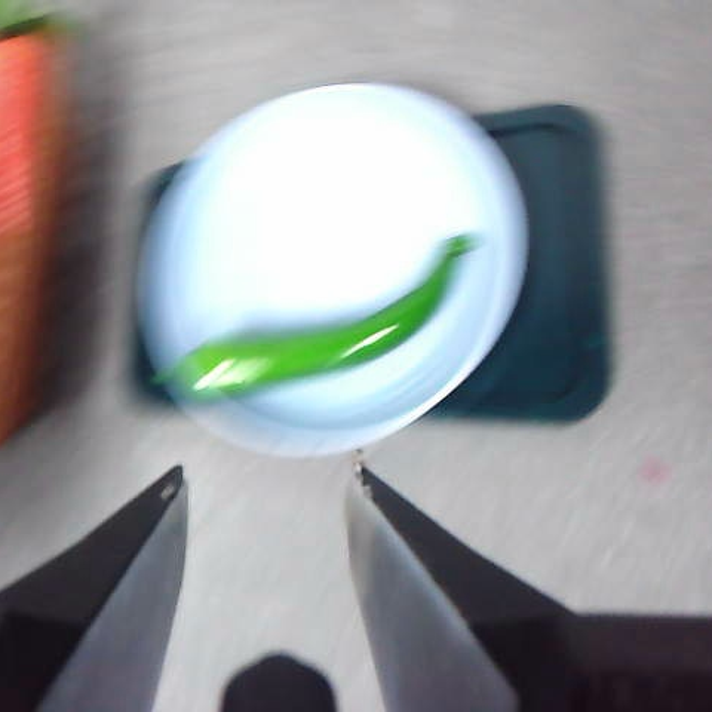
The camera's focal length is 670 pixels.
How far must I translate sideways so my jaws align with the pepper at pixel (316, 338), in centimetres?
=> 2.5 cm right
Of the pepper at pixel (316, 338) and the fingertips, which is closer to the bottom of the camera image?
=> The fingertips
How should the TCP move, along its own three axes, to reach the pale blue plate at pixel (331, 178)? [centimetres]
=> 3.6 cm right / 2.8 cm up / 27.1 cm forward
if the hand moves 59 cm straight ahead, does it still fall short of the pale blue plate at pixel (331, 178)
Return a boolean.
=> False
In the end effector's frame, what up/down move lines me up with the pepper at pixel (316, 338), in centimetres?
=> 4.2 cm down
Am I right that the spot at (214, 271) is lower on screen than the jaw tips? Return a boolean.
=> False
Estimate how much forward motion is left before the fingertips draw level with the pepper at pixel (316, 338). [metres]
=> 0.200 m
